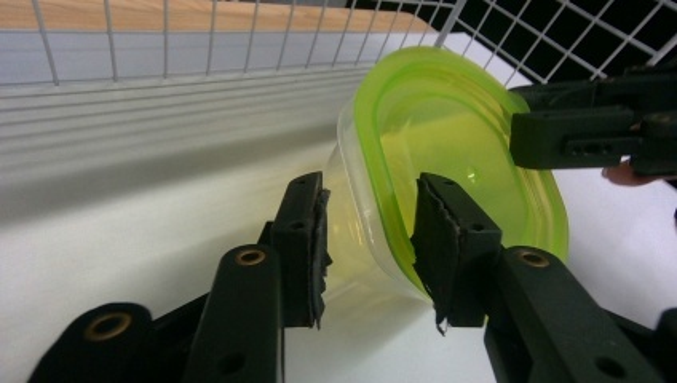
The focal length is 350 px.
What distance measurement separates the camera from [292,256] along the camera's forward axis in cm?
7.4

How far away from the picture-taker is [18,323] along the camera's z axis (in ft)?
0.35

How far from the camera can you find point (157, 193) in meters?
0.15

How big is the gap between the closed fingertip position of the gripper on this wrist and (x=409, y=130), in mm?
68

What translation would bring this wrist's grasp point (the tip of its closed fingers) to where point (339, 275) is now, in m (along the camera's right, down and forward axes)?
(-0.009, 0.032, 0.048)

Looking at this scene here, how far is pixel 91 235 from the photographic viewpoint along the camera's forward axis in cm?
13.0

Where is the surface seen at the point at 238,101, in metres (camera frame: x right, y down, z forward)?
(-0.061, -0.055, 0.210)

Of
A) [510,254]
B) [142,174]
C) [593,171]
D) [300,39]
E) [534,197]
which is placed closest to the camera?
[510,254]

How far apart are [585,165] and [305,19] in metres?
0.32

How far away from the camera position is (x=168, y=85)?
19.9cm

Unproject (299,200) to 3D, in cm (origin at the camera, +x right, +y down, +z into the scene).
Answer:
(-1.0, 0.2, 8.7)

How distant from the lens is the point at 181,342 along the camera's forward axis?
0.06m

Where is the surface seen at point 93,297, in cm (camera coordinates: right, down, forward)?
(-8.4, 3.6, 11.7)

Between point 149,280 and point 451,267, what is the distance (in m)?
0.11

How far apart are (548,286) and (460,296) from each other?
20 millimetres

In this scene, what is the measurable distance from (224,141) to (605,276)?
271 mm

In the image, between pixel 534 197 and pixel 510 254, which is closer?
pixel 510 254

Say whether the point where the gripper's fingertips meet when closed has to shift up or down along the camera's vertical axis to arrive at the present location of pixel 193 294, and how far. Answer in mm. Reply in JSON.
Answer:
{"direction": "down", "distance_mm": 31}

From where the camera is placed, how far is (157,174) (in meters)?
0.16

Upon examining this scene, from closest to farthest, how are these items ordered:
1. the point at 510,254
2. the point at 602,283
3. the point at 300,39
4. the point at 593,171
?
the point at 510,254 < the point at 602,283 < the point at 300,39 < the point at 593,171

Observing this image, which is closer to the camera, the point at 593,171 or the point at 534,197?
the point at 534,197

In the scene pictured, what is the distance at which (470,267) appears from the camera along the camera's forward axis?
7.5 centimetres

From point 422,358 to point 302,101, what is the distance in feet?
0.55

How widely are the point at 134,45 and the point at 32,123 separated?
88mm

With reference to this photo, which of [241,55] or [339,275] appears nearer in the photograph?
[339,275]

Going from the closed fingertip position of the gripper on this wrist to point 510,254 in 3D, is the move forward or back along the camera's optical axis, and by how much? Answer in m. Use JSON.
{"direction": "back", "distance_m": 0.042}

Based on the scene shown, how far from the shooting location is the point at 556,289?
6.1cm
